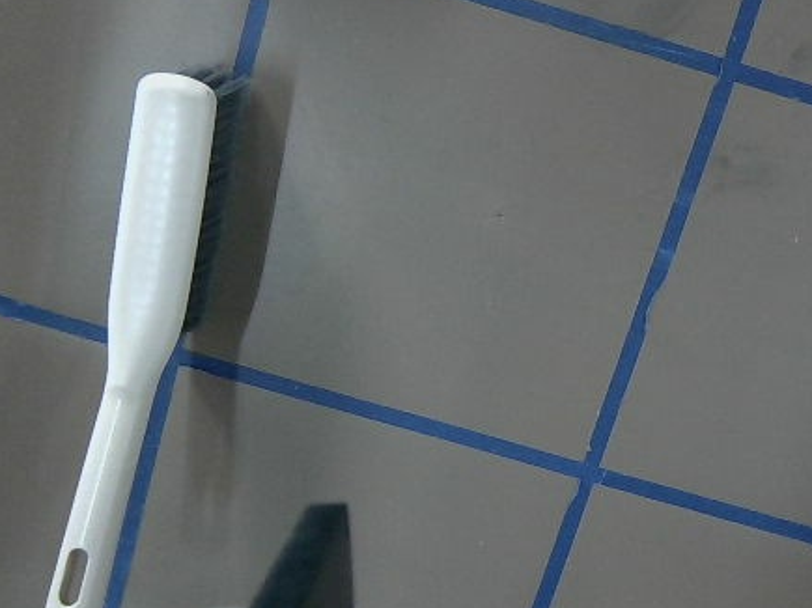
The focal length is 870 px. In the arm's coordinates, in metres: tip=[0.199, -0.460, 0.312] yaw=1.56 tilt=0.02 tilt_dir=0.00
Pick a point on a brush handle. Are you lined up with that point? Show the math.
Brush handle: at (165, 189)
Going straight down, the gripper lands at: (549, 248)
Gap right in the picture ≈ -0.183 m
Gap up in the picture ≈ 0.043 m
Picture right, in the arm's axes = (cos(yaw), sin(yaw)) = (cos(1.56), sin(1.56)) = (0.011, 1.000)
Picture up, in the arm's axes = (-sin(yaw), cos(yaw)) = (-1.000, 0.011)
Move = gap right × picture right + gap up × picture up = -0.183 × (0.011, 1.000) + 0.043 × (-1.000, 0.011) = (-0.045, -0.183) m
Goal = tip + move = (0.199, -0.460) + (-0.045, -0.183) = (0.154, -0.643) m
Distance to move = √((-0.045)² + (-0.183)²) = 0.188 m
Lined up (within 0.02 m)? 0.188 ≥ 0.02, so no
